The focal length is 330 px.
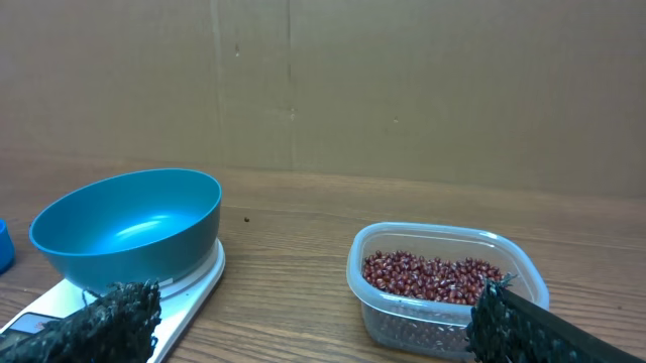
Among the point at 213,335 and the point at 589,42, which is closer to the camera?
the point at 213,335

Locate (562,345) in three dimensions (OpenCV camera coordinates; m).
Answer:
(0.048, 0.032, 0.064)

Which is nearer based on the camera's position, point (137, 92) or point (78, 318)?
point (78, 318)

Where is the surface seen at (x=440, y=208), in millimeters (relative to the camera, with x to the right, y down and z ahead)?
(190, 45, 517)

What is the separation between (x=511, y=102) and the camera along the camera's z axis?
0.530 metres

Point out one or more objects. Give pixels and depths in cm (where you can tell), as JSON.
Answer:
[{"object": "clear plastic tub", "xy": [444, 323]}, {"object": "brown cardboard wall", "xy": [404, 81], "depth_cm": 55.0}, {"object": "white scale", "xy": [184, 310], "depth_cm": 30.4}, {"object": "bright blue bowl", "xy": [129, 224], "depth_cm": 38.4}]

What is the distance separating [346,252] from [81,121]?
660 mm

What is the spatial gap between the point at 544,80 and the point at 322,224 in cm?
41.3

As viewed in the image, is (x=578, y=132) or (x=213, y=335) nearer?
(x=213, y=335)

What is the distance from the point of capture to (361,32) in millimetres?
534

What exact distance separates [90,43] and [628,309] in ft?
2.973

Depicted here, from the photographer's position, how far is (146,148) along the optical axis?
2.297 feet

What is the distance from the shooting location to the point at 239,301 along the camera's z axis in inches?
13.40

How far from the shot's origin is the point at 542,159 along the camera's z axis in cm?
55.5

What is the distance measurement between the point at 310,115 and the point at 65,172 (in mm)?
510

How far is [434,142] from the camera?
1.904 feet

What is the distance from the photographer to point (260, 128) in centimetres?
63.4

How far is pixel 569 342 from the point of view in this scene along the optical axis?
0.062 m
